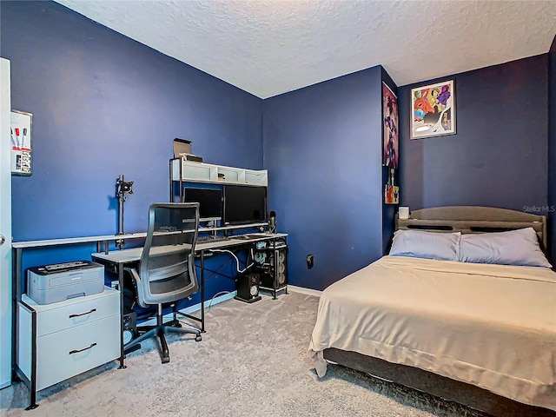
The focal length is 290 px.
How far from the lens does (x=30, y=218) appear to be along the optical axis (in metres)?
2.10

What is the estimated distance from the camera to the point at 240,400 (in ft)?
5.70

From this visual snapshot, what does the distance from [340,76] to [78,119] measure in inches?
110

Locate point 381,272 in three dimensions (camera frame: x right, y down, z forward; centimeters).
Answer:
(87, 53, 246)

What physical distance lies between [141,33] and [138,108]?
64 centimetres

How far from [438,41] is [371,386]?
298 cm

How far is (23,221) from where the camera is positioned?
6.77 feet

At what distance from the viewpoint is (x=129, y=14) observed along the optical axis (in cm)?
238

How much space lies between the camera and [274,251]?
3684 millimetres

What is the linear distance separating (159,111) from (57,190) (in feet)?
3.98

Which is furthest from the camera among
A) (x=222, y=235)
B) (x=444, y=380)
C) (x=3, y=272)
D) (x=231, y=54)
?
(x=222, y=235)

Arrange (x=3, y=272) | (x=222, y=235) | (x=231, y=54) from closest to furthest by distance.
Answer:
(x=3, y=272)
(x=231, y=54)
(x=222, y=235)

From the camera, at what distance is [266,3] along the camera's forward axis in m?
2.24

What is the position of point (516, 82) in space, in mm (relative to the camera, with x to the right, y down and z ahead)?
(2568, -1352, 3168)

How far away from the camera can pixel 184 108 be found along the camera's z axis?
323 centimetres

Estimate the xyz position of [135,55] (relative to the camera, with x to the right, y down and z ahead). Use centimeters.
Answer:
(-134, -145, 278)

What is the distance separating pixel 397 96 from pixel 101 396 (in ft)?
13.9

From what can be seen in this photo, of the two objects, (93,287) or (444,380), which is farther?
(93,287)

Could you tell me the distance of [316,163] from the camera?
12.6ft

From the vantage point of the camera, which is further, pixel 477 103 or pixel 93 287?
pixel 477 103

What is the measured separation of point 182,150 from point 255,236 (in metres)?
1.32

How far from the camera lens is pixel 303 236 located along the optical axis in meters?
3.95

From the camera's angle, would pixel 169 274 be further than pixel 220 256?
No
